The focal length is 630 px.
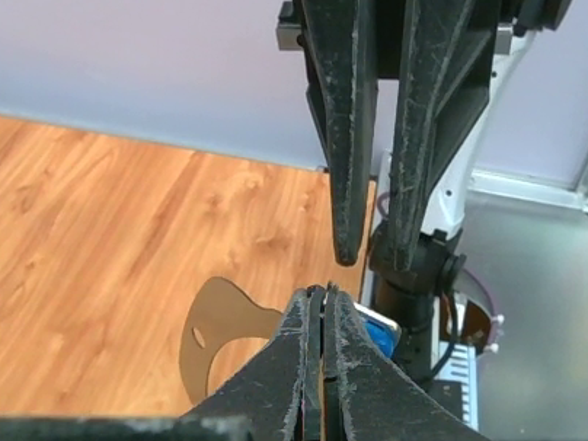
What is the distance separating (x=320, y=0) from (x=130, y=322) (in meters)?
0.563

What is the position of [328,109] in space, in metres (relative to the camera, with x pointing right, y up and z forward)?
(0.009, 0.028, 0.161)

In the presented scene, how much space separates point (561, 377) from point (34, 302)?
563 mm

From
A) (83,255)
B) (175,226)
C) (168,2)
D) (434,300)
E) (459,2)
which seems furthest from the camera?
(168,2)

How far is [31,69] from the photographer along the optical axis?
3.084 ft

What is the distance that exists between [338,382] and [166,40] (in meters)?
0.843

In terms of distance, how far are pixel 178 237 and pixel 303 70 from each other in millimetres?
288

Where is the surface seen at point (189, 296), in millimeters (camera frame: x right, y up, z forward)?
(-113, -83, 696)

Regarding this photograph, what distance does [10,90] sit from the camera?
3.191ft

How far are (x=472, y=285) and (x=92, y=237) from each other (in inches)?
17.77

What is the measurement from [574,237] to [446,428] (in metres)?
0.825

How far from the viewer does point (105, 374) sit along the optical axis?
2.018 feet

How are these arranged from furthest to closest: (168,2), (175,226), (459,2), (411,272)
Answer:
(168,2)
(175,226)
(411,272)
(459,2)

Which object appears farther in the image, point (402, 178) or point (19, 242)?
point (19, 242)

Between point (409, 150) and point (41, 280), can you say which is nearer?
point (409, 150)

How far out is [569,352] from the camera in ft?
2.204

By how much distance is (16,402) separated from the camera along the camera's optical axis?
0.588 meters

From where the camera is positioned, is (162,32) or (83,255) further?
(162,32)

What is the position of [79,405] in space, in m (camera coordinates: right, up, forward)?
(-0.198, -0.172, 0.590)

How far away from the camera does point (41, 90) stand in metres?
0.962

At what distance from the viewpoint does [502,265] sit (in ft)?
2.522

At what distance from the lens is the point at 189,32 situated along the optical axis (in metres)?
0.854

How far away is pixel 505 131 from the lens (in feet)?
2.812
